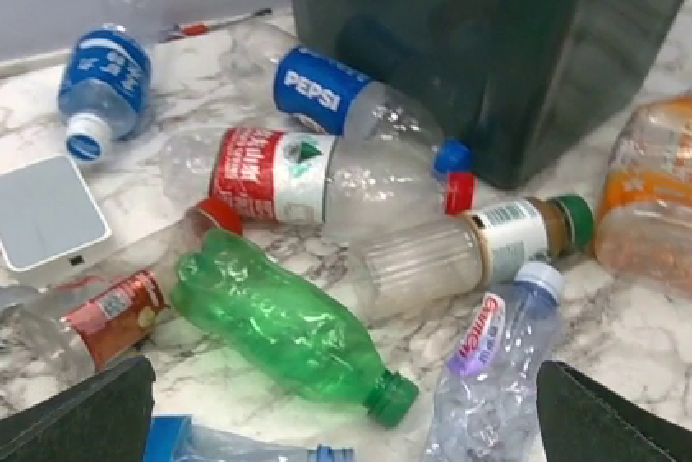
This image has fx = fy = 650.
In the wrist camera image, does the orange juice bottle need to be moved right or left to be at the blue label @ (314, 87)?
left
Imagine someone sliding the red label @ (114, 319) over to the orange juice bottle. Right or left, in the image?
right
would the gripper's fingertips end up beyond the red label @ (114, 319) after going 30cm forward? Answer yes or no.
yes
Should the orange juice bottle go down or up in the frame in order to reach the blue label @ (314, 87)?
up
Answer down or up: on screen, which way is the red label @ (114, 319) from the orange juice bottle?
down
